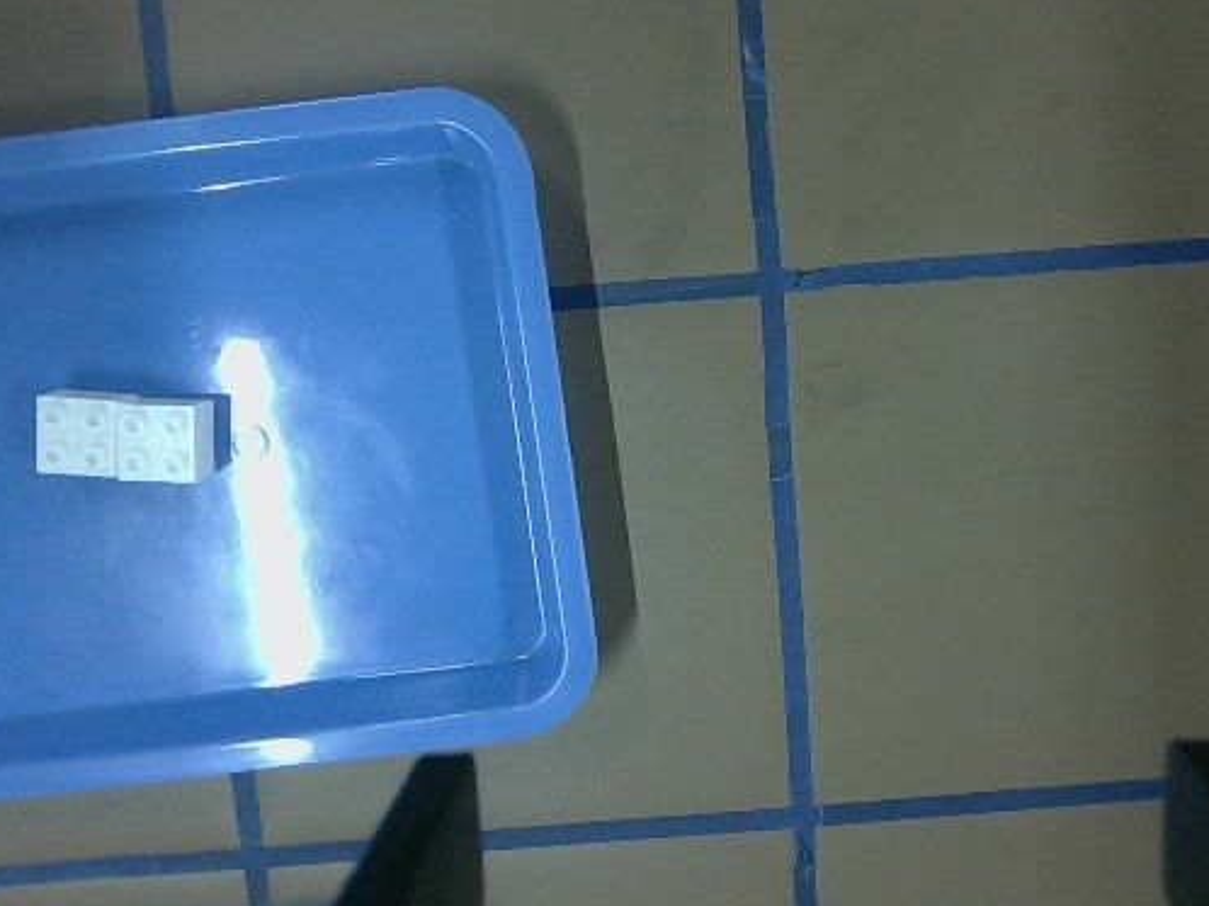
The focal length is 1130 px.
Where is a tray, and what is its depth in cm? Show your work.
Location: (319, 265)
Endpoints: (206, 115), (276, 762)
Span in pixels = sqrt((276 - 206)^2 + (762 - 115)^2) = 651 px
Actual span ≈ 26.5 cm
Depth = focal length * actual span / span in pixels = 1130 * 26.5 / 651 = 46.0 cm
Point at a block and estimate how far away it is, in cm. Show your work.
Location: (76, 423)
Endpoints: (76, 392), (76, 474)
Span in pixels = 474 - 392 = 82 px
Actual span ≈ 3.4 cm
Depth = focal length * actual span / span in pixels = 1130 * 3.4 / 82 = 46.9 cm
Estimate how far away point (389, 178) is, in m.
0.469
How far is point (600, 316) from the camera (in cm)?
48.0
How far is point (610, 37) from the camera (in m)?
0.467
